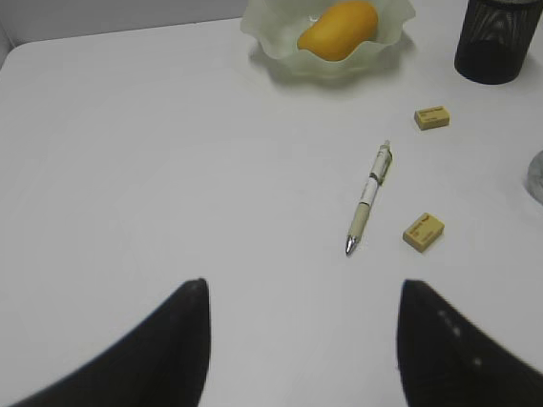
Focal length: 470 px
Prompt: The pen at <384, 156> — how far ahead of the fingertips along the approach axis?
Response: Around 34.3 cm.

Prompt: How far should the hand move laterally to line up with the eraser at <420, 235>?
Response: Right by 10.1 cm.

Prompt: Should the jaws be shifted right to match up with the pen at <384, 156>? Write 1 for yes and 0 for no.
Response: 1

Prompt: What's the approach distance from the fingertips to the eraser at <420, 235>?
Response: Around 25.2 cm.

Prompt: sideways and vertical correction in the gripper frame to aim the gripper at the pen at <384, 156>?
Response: Right by 8.4 cm / down by 5.9 cm.

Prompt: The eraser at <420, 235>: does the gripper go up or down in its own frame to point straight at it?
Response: Down.

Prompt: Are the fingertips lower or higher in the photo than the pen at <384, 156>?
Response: Lower.

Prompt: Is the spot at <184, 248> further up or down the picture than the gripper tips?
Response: Up.

